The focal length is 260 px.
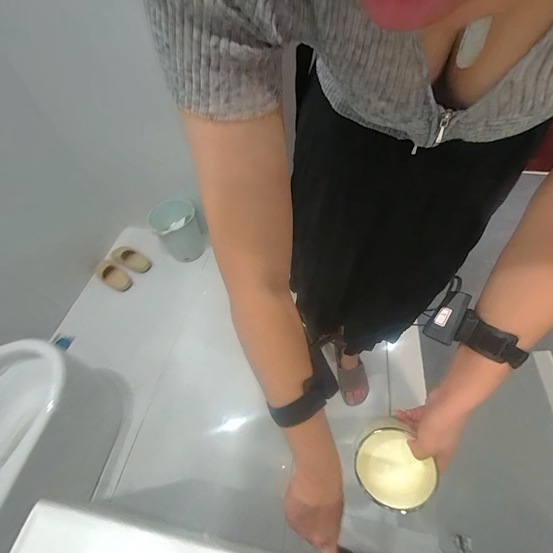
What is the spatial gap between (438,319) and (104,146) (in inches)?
42.29

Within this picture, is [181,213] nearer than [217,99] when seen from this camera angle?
No

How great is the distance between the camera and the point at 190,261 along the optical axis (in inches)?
55.71

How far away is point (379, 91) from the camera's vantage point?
0.227m

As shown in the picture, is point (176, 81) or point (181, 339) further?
point (181, 339)

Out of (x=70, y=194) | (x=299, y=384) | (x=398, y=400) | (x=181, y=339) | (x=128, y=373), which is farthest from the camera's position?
(x=181, y=339)

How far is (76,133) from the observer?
688 mm

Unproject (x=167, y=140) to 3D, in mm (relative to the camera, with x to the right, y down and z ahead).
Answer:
(-535, -668, 1304)

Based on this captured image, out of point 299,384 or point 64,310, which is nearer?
point 299,384

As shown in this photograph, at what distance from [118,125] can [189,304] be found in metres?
0.788

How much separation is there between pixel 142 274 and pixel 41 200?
31.19 inches

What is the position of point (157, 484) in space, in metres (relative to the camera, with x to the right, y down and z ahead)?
(-0.436, 0.763, 0.972)

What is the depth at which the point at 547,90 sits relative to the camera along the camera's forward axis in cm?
19.5

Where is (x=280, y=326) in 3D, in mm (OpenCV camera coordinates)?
(4, 51, 270)

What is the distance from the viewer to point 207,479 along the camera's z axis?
1.024 metres

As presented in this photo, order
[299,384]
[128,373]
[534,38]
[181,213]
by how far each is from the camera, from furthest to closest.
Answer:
1. [181,213]
2. [128,373]
3. [299,384]
4. [534,38]

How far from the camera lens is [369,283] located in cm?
61.1

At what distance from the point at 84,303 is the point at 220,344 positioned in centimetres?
71.8

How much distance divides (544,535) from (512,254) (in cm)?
35.3

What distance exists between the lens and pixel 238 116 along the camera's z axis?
192 mm

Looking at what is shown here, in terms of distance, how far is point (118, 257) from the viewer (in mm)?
1413

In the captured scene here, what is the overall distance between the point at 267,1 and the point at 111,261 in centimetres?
149.9

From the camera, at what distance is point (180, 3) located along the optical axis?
15.8 centimetres
